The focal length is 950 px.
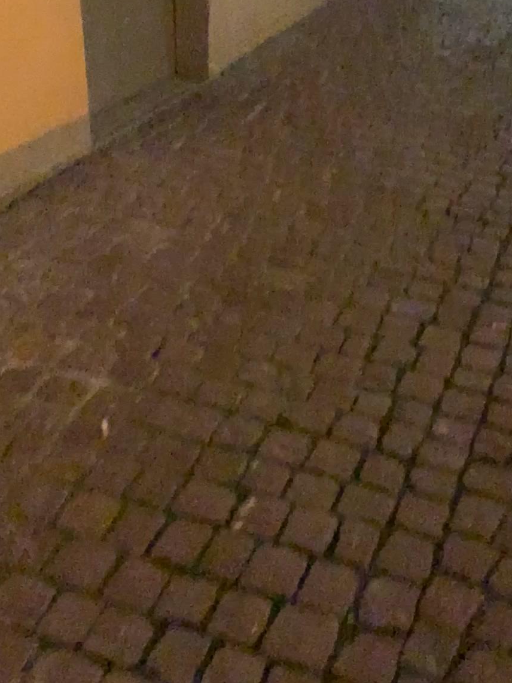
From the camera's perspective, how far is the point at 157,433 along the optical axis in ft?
6.65

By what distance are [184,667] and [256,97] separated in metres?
2.87

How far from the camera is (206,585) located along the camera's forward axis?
1.68 metres

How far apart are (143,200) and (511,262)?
3.80ft

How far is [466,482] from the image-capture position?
1.92m

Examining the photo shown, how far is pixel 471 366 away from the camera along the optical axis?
2.28 metres

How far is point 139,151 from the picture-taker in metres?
3.40

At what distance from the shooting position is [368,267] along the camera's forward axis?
268 centimetres

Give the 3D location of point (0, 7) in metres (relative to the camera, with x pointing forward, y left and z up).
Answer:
(2.68, 0.71, 0.93)

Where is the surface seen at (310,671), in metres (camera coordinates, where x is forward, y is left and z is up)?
(1.53, -0.09, -0.53)

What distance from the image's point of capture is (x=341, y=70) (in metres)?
4.33

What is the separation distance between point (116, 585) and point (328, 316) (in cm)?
101

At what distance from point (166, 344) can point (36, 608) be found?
83cm

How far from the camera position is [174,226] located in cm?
287

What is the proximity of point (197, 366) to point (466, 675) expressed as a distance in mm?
988

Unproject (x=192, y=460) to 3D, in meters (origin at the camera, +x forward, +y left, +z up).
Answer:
(1.96, 0.13, -0.24)

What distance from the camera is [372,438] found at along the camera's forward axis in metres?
2.03
